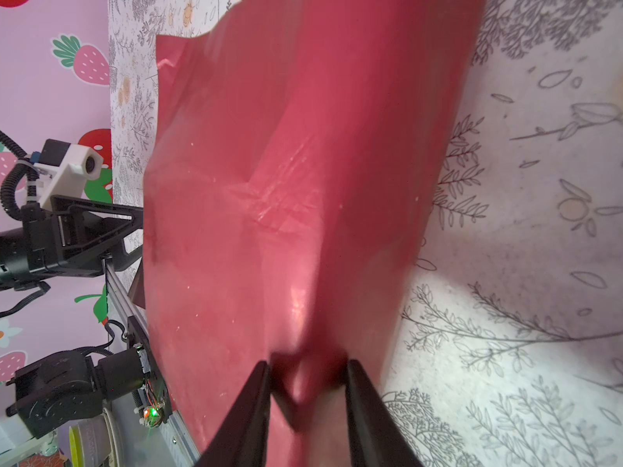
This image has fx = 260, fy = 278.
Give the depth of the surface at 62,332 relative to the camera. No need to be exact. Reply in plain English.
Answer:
From the look of it, the surface at 62,332 is 62 cm from the camera.
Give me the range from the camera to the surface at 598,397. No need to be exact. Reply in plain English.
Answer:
The photo places the surface at 598,397 at a depth of 10 cm.
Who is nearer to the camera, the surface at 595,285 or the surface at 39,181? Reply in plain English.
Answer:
From the camera's viewpoint, the closer of the surface at 595,285 and the surface at 39,181 is the surface at 595,285.
